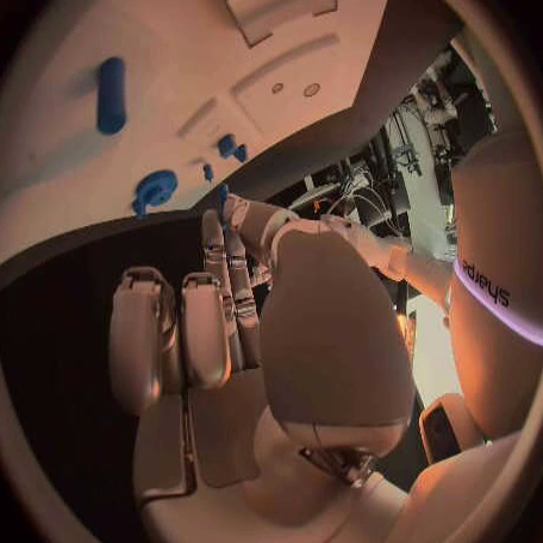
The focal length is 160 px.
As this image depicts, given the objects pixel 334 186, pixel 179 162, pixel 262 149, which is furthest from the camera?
pixel 334 186

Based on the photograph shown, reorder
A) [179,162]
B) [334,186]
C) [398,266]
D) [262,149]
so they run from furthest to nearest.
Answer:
[334,186]
[398,266]
[262,149]
[179,162]

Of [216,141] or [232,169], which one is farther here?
[232,169]

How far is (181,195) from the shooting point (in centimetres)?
26.6

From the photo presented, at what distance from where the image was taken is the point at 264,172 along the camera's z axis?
392mm

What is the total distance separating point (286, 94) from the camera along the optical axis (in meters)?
0.14

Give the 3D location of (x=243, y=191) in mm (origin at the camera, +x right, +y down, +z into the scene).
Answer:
(-84, -194, 456)

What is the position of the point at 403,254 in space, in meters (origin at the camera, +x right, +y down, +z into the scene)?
(0.461, -0.050, 0.451)

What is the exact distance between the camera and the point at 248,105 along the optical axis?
139mm

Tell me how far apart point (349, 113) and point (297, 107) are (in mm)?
153

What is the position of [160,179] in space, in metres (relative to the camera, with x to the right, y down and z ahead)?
(-0.145, -0.097, 0.166)

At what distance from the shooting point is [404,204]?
1.18 m

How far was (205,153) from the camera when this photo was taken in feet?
0.62

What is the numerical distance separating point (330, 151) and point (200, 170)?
420 mm

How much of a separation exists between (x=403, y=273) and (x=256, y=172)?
552mm

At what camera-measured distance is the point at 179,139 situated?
5.48 inches

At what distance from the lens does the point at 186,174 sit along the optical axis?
0.21 metres

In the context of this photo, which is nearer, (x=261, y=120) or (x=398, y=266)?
(x=261, y=120)

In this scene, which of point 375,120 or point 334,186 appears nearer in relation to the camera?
point 375,120

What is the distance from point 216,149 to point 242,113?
0.06 metres

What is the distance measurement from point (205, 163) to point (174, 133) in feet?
0.28

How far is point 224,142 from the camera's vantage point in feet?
0.57

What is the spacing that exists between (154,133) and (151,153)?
26 millimetres
